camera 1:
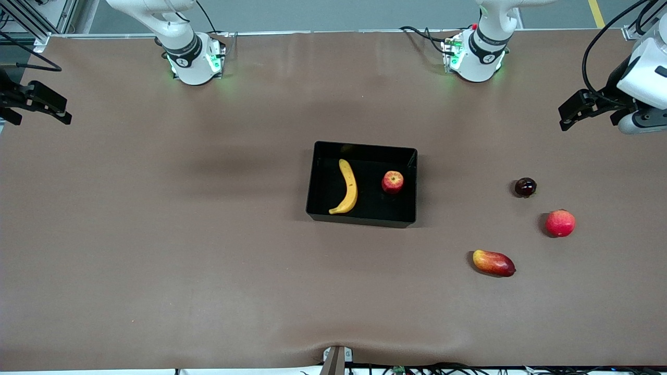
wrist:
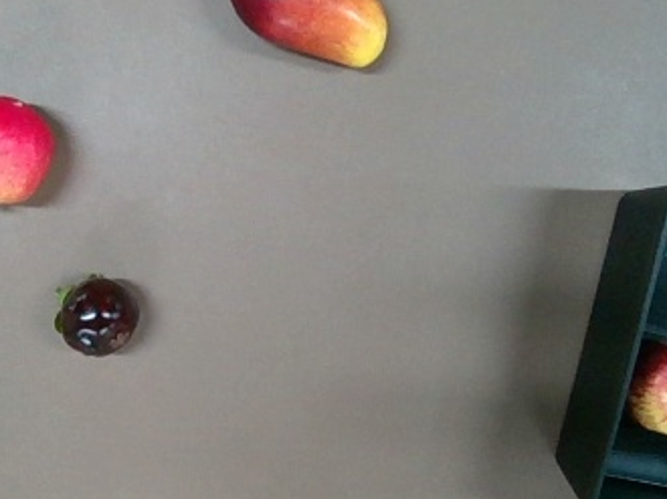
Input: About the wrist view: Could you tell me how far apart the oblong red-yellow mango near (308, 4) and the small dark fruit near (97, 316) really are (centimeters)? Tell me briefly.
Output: I'd say 26.9 centimeters.
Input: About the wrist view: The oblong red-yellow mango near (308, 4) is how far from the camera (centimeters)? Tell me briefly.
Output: Somewhere near 53.7 centimeters.
